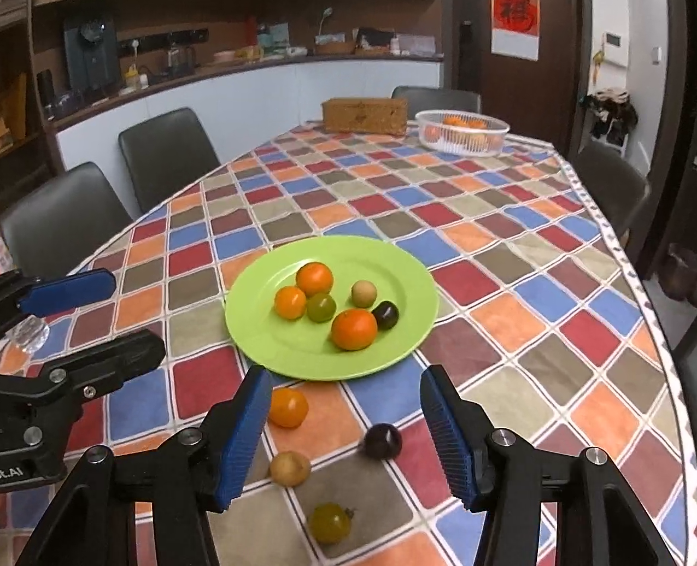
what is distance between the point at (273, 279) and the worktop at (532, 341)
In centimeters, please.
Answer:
Just about 29.2 cm.
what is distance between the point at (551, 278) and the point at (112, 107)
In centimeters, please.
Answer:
Just about 128.7 cm.
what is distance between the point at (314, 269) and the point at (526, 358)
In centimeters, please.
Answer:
Just about 23.3 cm.
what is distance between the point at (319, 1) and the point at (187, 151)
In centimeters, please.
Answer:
Just about 158.4 cm.
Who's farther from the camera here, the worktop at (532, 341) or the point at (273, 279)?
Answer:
The point at (273, 279) is further away.
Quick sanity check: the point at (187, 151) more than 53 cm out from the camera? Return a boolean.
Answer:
true
